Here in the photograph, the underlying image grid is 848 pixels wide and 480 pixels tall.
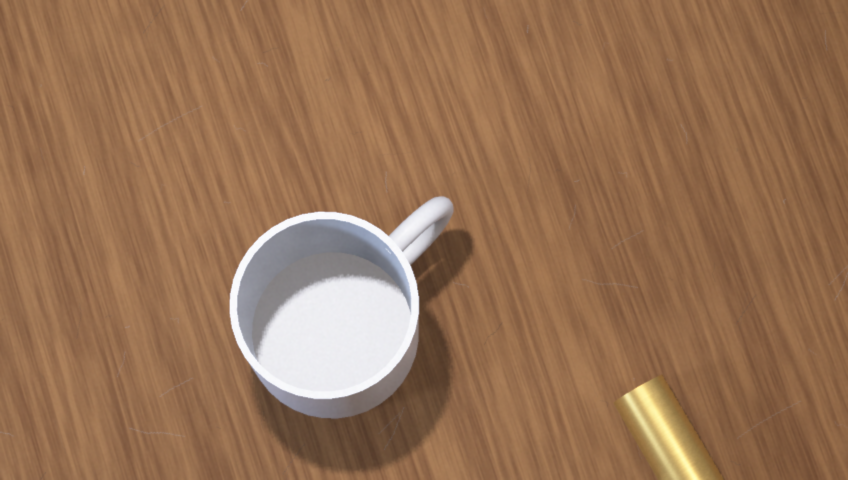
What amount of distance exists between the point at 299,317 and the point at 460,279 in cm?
8.0

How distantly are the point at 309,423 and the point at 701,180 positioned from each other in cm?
22.5

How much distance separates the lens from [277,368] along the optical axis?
961 millimetres

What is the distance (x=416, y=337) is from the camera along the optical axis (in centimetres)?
92.3

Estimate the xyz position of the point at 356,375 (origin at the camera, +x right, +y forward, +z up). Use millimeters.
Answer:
(-32, 960, -65)

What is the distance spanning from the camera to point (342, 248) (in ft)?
3.147

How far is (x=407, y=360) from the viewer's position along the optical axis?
91.7cm

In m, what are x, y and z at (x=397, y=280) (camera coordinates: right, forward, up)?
(-0.013, 0.954, -0.019)

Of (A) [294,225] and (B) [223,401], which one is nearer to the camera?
(A) [294,225]

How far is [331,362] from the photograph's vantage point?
961mm

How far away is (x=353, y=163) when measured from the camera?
98.4 cm

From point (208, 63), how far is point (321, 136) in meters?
0.067

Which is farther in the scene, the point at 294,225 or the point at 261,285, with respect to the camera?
the point at 261,285

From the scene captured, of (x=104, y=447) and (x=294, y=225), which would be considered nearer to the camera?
(x=294, y=225)

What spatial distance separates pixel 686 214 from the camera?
3.213ft

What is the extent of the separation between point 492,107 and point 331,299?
0.124 m

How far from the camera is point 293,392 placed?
2.873 ft
